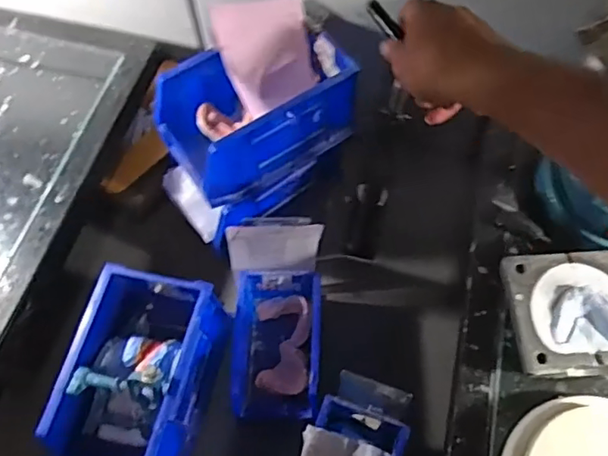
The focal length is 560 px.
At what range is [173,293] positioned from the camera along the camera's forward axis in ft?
2.197

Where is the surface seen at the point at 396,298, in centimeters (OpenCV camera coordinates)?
(12.7, 9.7, 76.6)

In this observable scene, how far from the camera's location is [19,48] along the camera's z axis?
2.486 ft

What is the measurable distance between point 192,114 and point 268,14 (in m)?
0.151

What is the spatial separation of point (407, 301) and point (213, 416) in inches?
11.57

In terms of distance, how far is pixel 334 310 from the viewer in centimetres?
76.3

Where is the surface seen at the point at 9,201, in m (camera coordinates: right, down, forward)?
(-0.336, -0.031, 0.652)

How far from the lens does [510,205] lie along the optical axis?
57.7 centimetres

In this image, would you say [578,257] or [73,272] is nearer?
[578,257]

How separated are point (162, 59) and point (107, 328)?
37.3 centimetres

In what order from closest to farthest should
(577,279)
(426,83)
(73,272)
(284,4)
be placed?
(426,83) → (577,279) → (284,4) → (73,272)

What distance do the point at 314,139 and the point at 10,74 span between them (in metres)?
0.401

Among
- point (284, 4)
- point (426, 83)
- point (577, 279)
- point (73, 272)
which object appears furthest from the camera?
point (73, 272)

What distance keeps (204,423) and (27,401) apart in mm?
231

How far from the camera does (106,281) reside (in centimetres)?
65.7

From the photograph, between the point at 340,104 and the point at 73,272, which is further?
the point at 73,272

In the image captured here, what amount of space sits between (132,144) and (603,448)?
636mm

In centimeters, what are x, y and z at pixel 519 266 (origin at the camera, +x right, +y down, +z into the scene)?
(20.9, 3.7, 53.5)

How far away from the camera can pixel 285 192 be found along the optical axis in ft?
2.465

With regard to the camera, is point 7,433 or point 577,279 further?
point 7,433

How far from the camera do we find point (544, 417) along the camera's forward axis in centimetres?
48.2

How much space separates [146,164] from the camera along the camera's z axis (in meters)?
0.761

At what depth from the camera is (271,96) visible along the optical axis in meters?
0.675
